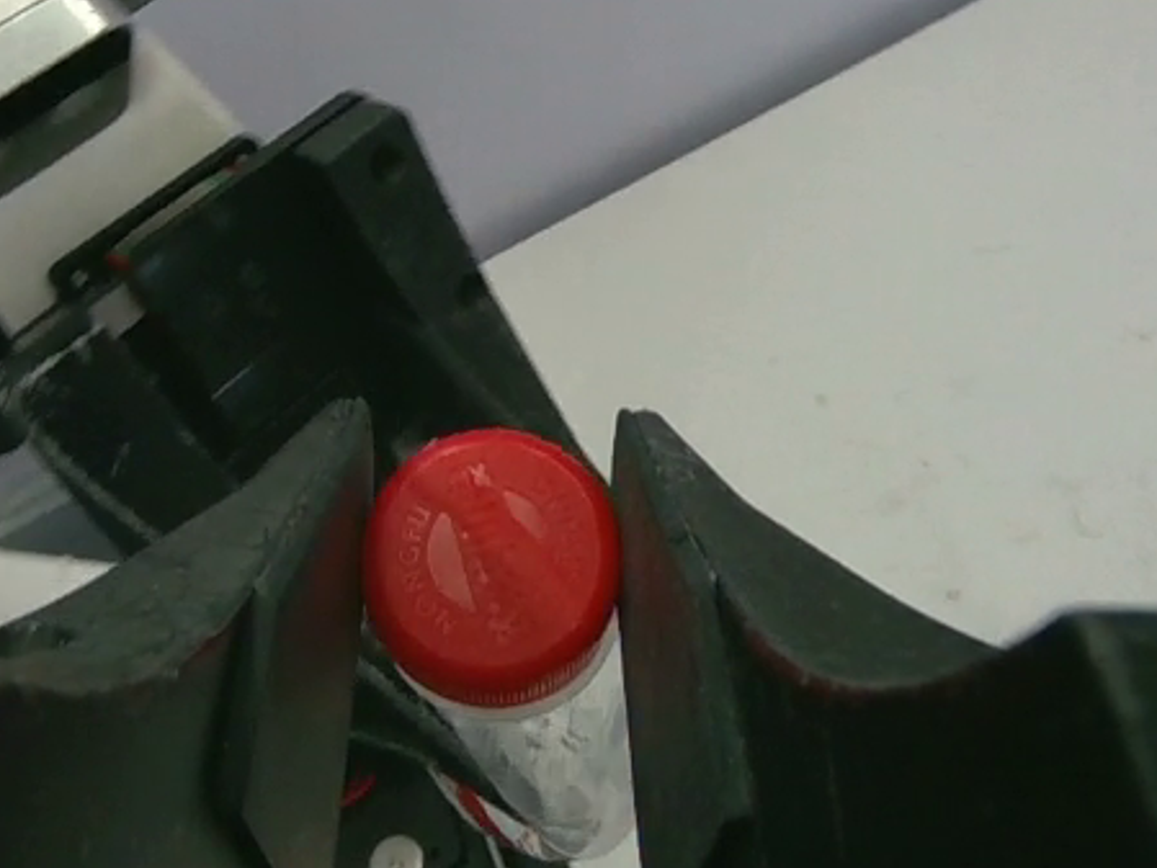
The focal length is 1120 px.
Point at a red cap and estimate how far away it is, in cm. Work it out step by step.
Pixel: (493, 534)
Edge pixels: (490, 428), (490, 707)
Size in the image = 707 - 428 = 279 px
Physical size ≈ 3.2 cm
Distance from the camera = focal length · physical size / size in the image = 1120 · 3.2 / 279 = 12.8 cm
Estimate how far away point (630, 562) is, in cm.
12.0
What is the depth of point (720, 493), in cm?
11.0
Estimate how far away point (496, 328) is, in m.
0.231
